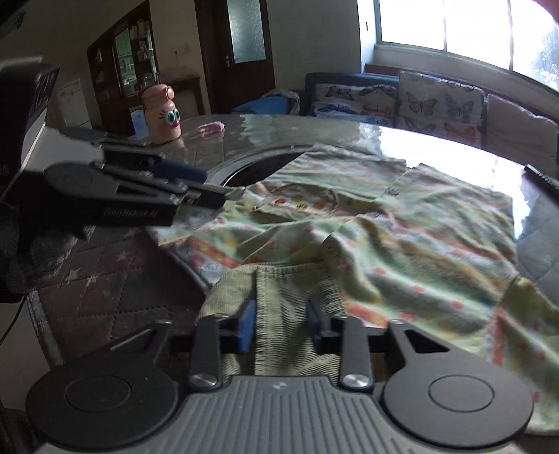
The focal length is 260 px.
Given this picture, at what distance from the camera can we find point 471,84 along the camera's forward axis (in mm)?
1416

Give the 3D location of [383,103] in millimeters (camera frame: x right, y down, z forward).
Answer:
(702, -931, 1474)

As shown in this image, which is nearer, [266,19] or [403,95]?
[403,95]

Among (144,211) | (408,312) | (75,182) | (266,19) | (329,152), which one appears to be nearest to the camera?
(75,182)

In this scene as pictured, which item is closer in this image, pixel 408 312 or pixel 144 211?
pixel 144 211

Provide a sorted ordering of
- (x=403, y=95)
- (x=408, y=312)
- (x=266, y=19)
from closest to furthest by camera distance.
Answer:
(x=408, y=312)
(x=403, y=95)
(x=266, y=19)

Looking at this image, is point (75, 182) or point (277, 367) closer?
point (75, 182)

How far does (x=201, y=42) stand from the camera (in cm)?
202.1

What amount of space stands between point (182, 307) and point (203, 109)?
2.922 meters

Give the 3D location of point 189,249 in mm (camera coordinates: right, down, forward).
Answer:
(-80, 7, 224)

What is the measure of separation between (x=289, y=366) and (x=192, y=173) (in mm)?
167

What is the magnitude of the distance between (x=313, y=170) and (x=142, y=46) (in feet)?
12.682

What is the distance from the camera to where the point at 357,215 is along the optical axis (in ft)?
0.824

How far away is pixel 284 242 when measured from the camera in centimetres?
21.6

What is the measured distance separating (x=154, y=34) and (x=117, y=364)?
359.7 cm

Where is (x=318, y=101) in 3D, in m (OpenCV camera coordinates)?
(0.284, -1.013, 1.665)

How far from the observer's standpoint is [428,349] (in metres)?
0.069

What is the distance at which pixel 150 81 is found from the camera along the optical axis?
233.9cm

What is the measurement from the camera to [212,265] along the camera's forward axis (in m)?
0.214

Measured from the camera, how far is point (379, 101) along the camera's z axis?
1477 mm

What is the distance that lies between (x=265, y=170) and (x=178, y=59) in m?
2.924

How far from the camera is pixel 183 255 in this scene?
222 mm

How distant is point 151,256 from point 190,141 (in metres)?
0.405
